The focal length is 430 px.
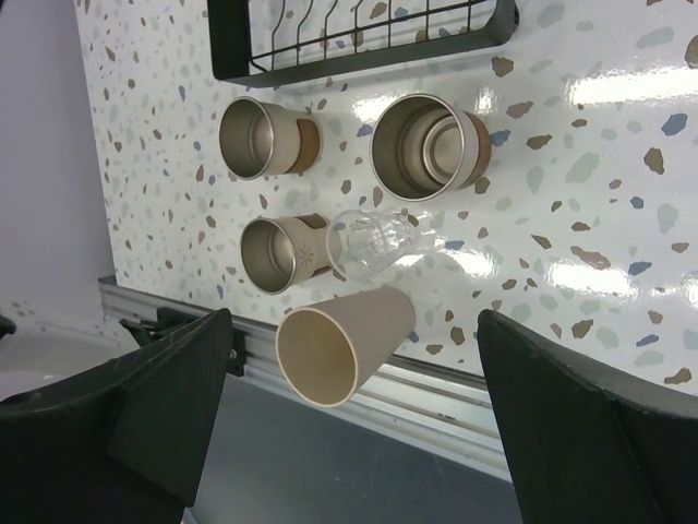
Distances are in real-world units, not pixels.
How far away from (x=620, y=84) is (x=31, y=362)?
554 millimetres

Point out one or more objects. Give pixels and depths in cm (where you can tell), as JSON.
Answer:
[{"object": "beige cup", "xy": [344, 340]}, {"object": "rack", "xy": [360, 54], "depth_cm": 34.2}, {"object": "clear cup", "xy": [382, 240]}]

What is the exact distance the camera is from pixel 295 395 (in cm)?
56.2

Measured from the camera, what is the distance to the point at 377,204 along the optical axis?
440mm

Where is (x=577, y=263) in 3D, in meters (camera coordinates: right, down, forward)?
(0.179, -0.004, 0.347)

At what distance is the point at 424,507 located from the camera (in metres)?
0.48

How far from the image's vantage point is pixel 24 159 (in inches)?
26.51

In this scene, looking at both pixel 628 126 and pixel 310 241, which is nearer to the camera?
pixel 628 126

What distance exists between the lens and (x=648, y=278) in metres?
0.32

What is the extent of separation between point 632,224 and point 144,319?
72.1 centimetres

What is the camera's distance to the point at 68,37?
2.286ft

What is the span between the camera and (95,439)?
0.236 ft

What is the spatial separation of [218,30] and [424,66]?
8.33 inches

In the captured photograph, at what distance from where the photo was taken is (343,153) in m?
0.45

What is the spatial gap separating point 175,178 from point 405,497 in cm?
52.3

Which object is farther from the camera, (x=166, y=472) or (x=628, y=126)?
(x=628, y=126)

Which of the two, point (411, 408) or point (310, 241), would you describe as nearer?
point (310, 241)

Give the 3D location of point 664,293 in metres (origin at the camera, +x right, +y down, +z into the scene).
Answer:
(0.230, 0.018, 0.317)
